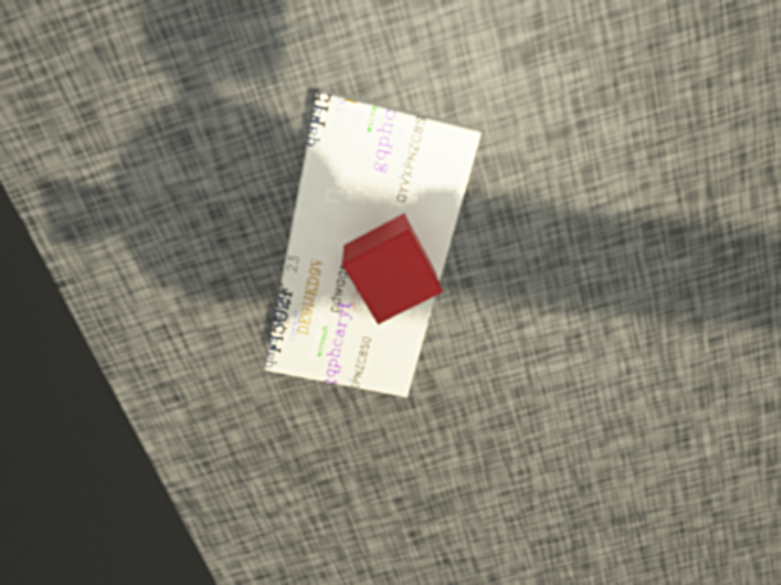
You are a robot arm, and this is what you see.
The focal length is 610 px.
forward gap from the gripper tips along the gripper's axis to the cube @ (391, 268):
15.7 cm
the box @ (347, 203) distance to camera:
25.0 cm
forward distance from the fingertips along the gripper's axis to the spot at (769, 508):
23.0 cm
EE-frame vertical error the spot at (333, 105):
5.3 cm up
